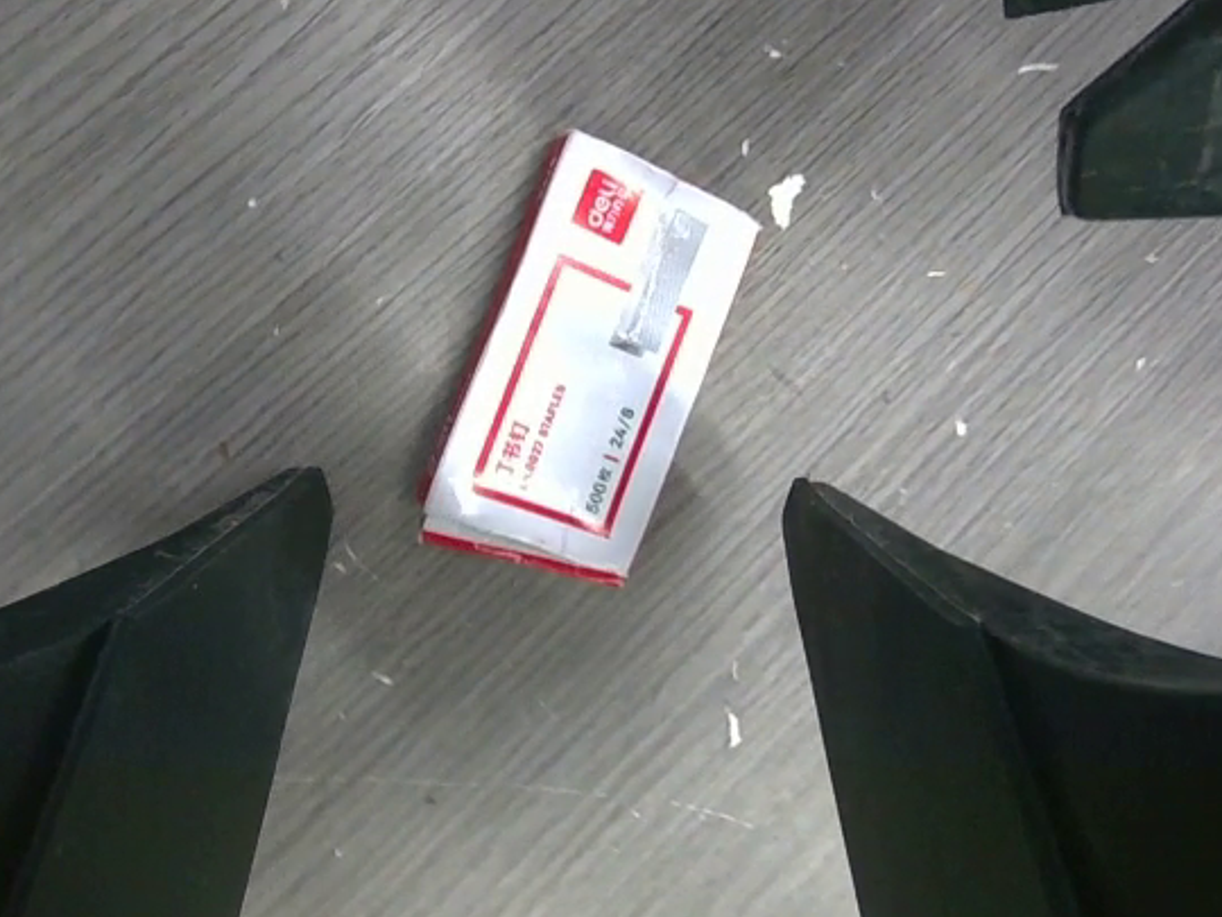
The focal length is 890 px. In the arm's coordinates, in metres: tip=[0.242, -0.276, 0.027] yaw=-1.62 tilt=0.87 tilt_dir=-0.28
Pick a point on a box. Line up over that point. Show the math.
Box: pixel (562, 410)
Going straight down, the gripper lands at: (549, 489)
Offset right in the image ≈ 0.002 m
Offset up in the image ≈ 0.013 m
Image right, in the arm's axes = (cos(yaw), sin(yaw)) = (cos(-1.62), sin(-1.62)) = (-0.049, -0.999)
Image up, in the arm's axes = (-sin(yaw), cos(yaw)) = (0.999, -0.049)
Move = offset right × image right + offset up × image up = 0.002 × (-0.049, -0.999) + 0.013 × (0.999, -0.049) = (0.013, -0.003) m
Goal = tip + move = (0.242, -0.276) + (0.013, -0.003) = (0.255, -0.279) m
Distance to move = √(0.013² + (-0.003)²) = 0.013 m
Lined up before moving (within 0.02 m)? 0.013 < 0.02, so yes
